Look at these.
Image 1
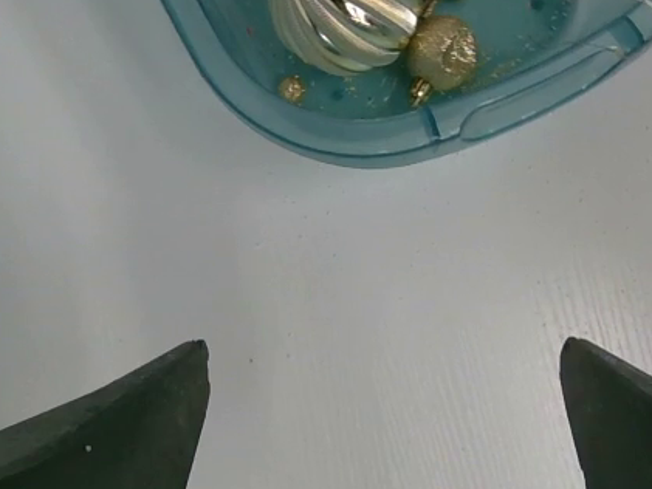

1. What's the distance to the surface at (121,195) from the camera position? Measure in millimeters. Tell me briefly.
Around 329 mm.
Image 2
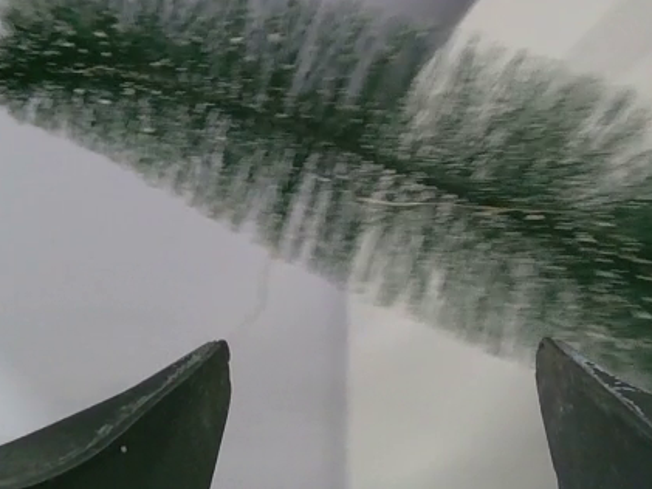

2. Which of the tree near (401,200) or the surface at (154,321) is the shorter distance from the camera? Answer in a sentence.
It's the tree near (401,200).
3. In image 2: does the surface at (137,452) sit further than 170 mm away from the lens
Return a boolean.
false
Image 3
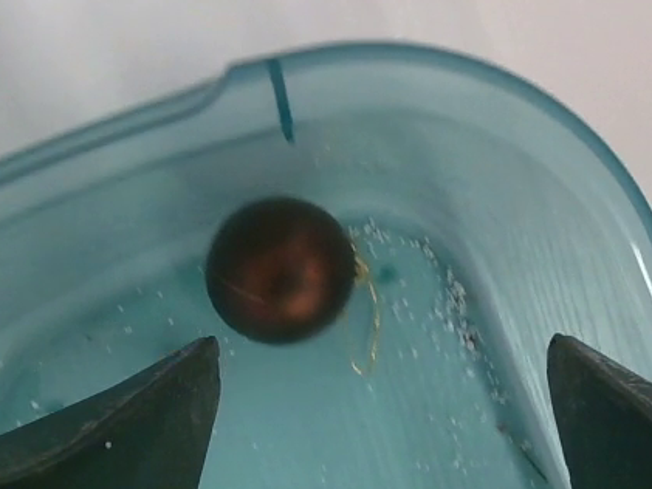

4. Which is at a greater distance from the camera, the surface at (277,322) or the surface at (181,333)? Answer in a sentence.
The surface at (181,333), it's more distant.
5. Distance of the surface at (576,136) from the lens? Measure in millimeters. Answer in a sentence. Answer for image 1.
The surface at (576,136) sits about 331 mm away.
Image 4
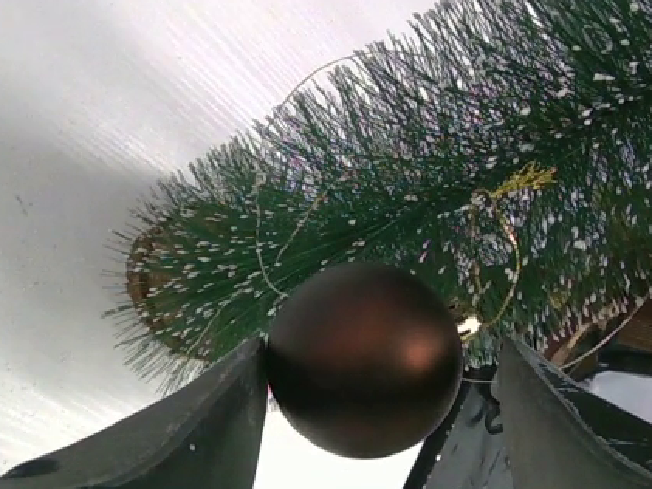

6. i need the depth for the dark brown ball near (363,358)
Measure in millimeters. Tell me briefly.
Somewhere near 134 mm.
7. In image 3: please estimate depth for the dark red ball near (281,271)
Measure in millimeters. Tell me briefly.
186 mm, roughly.
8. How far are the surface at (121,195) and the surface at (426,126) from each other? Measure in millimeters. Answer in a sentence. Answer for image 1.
That's roughly 169 mm.
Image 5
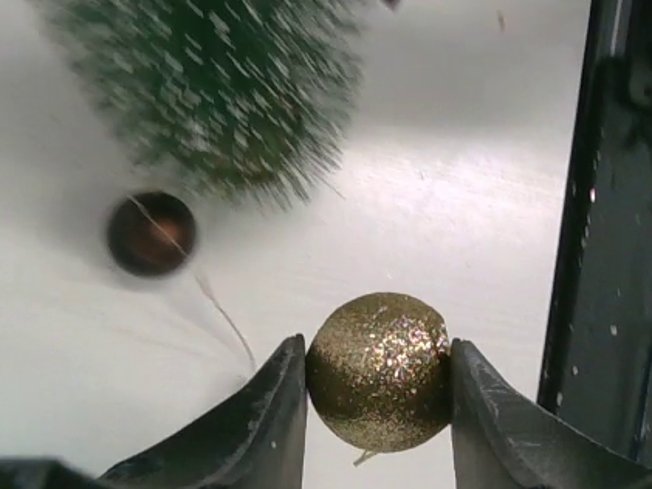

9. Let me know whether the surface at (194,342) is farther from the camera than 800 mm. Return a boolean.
false
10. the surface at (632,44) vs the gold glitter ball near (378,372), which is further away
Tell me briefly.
Probably the surface at (632,44).
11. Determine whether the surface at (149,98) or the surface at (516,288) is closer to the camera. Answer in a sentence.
The surface at (149,98) sits closer.
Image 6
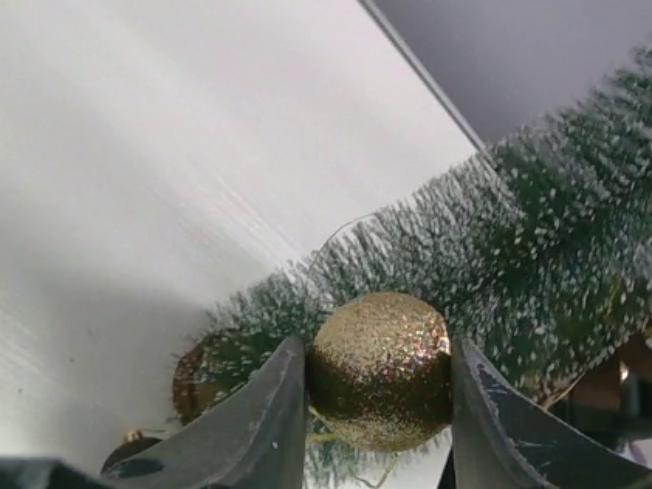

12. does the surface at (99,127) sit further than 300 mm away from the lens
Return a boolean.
true
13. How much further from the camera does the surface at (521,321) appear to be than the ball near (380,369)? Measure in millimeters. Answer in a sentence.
The gap is 103 mm.
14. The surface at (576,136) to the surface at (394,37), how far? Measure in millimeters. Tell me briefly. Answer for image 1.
roughly 120 mm
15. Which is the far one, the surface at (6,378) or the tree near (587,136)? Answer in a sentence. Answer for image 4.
My answer is the surface at (6,378).
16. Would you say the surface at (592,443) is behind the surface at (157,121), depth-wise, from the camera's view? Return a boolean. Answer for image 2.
false
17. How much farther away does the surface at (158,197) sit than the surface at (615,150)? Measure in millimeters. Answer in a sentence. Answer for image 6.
The surface at (158,197) is 216 mm farther back.
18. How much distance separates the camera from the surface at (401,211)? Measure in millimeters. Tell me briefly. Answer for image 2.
Maybe 240 mm.
